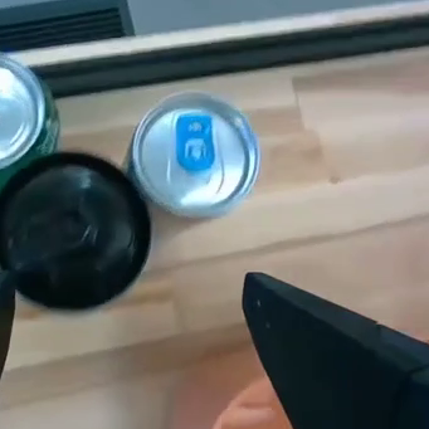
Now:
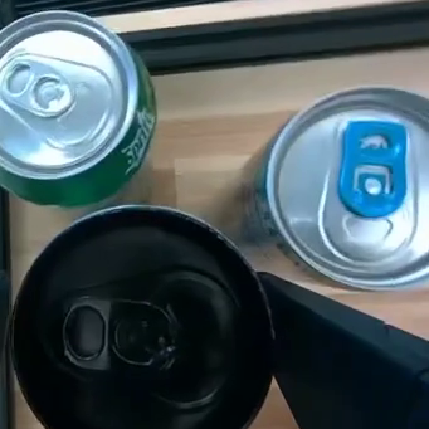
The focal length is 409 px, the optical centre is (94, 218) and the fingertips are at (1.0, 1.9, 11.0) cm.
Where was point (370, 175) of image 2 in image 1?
[194, 146]
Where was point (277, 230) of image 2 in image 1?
[144, 188]
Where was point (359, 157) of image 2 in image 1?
[186, 136]
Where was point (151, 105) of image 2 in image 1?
[55, 115]
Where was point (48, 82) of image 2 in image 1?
out of view
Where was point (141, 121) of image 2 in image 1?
[48, 127]
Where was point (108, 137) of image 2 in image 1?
[27, 139]
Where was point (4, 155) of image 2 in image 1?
out of view
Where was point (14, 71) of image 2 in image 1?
out of view
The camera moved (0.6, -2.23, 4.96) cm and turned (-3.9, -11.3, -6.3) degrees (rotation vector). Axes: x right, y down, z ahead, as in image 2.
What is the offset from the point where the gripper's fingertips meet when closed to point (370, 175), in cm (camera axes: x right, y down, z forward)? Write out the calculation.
Same point in image 1: (194, 146)
Lens distortion: small
With the camera's turn undone = (194, 146) rotated by (3.9, 11.3, 6.3) degrees = (297, 128)
Disparity in x = 297 - 370 = -73 px
Pixels from centre = 297 - 94 = 203 px
Depth = (focal length × move right - pixels from centre × move ahead) / disparity = (409 × 0.6 - 203 × 4.96) / (-73) = (245.4 - 1006.88) / (-73) = -761.48 / (-73) = 10.4 cm
Right of the camera = (x - centre x) × depth / focal length = (370 - 94) × 10.4 / 409 = 7.0 cm
Down from the camera = (y - centre y) × depth / focal length = (175 - 218) × 10.4 / 409 = -1.1 cm
Offset = (right, down, depth) - fingertips = (7.0, -1.1, 10.4) - (1.0, 1.9, 11.0) = (6.0, -3.0, -0.6) cm
Would the fingertips close on that exact spot? no
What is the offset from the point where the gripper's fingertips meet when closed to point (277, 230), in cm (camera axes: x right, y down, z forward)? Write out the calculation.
Same point in image 1: (144, 188)
Lens distortion: small
With the camera's turn undone = (144, 188) rotated by (3.9, 11.3, 6.3) degrees = (234, 168)
Disparity in y = 168 - 230 = -62 px
Pixels from centre = 168 - 218 = -50 px
Depth = (focal length × move down - pixels from centre × move ahead) / disparity = (409 × (-2.23) - (-50) × 4.96) / (-62) = (-912.07 - (-248)) / (-62) = -664.07 / (-62) = 10.7 cm
Right of the camera = (x - centre x) × depth / focal length = (277 - 94) × 10.7 / 409 = 4.8 cm
Down from the camera = (y - centre y) × depth / focal length = (230 - 218) × 10.7 / 409 = 0.3 cm
Offset = (right, down, depth) - fingertips = (4.8, 0.3, 10.7) - (1.0, 1.9, 11.0) = (3.8, -1.6, -0.3) cm
Would the fingertips close on that exact spot? maybe
